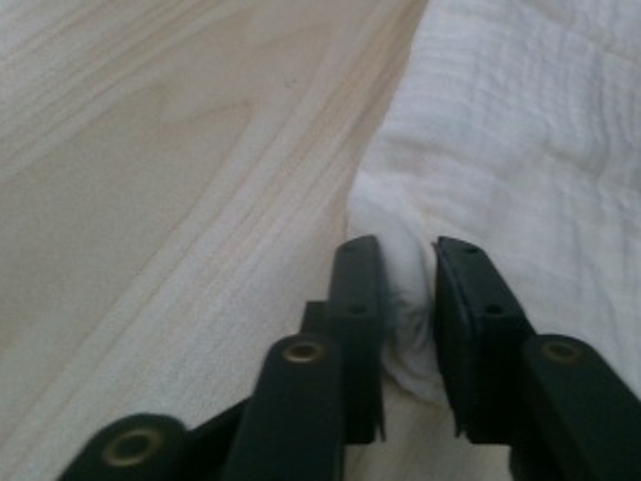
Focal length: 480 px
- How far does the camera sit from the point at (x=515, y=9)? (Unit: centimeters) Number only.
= 15.7
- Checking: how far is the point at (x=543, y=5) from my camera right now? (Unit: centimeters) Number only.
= 16.2
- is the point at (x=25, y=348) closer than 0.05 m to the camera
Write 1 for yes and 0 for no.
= 0
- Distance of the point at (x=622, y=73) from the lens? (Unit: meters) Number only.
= 0.157
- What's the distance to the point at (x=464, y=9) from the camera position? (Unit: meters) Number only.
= 0.150
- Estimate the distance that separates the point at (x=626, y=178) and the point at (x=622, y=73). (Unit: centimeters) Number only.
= 5.2
